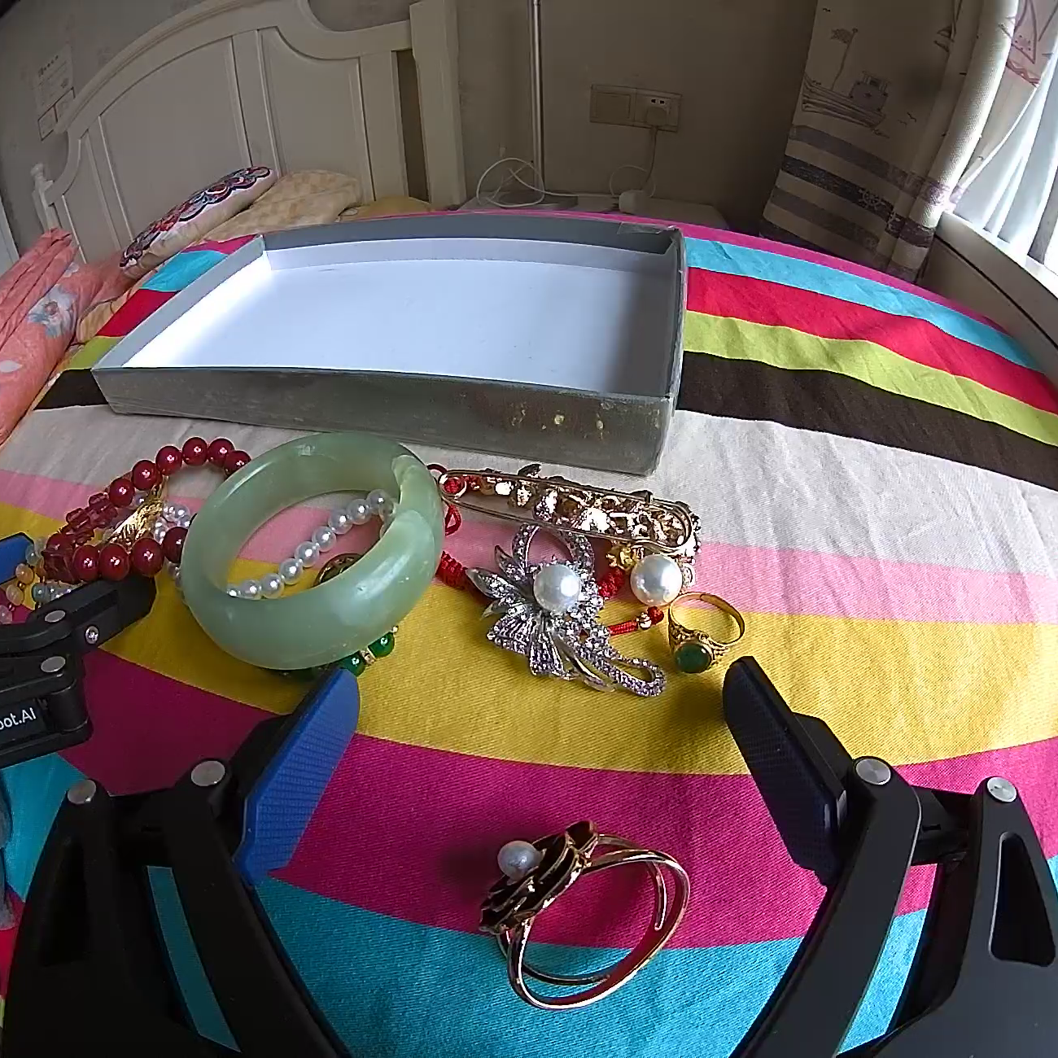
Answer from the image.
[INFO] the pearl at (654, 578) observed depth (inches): 4.9
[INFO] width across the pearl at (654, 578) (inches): 0.5
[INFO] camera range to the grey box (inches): 8.4
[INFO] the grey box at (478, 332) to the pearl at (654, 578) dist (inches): 5.8
